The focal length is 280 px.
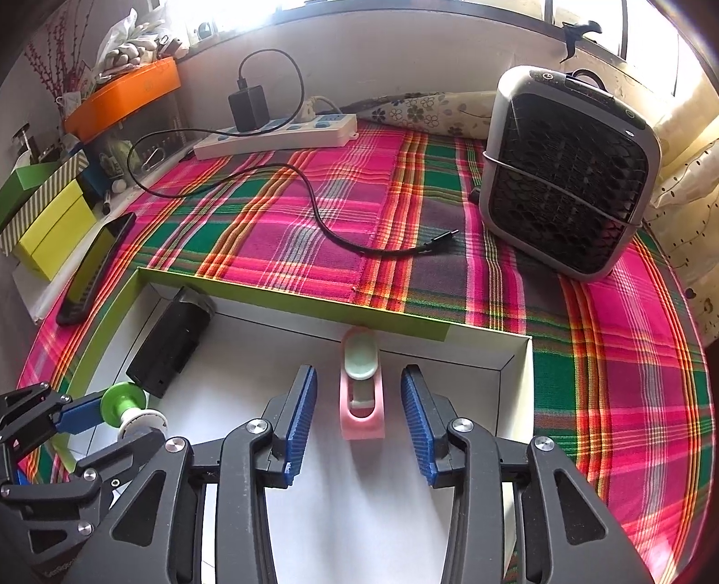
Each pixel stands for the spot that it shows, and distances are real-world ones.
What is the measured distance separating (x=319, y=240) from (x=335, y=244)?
13 mm

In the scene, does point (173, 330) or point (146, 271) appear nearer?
point (173, 330)

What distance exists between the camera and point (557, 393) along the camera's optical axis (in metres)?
0.118

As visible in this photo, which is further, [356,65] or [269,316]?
[356,65]

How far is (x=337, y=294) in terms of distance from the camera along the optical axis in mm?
168

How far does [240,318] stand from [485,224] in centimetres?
18.4

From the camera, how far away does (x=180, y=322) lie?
13.3 cm

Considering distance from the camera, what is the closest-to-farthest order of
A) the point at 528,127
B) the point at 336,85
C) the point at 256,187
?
the point at 528,127 → the point at 256,187 → the point at 336,85

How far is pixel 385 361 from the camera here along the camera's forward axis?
0.451 ft

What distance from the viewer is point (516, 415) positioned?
0.093 m

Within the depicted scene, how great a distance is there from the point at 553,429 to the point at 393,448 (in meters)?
0.086

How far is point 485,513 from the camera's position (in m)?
0.043

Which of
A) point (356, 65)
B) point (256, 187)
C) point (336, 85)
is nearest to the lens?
point (256, 187)

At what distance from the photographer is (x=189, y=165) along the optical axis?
36.2 cm

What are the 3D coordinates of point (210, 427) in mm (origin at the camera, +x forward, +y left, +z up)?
(118, 78, -70)

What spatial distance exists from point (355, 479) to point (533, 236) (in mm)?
178

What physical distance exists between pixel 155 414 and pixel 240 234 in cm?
15.4

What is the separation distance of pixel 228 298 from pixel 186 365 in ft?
0.172

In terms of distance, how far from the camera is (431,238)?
0.197 m

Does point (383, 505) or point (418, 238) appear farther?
point (418, 238)

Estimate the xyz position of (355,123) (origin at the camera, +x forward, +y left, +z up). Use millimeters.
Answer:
(334, 5, 231)

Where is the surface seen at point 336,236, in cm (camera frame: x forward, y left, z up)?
(19.6, 1.6, 3.9)

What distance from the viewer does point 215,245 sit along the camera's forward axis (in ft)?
0.685
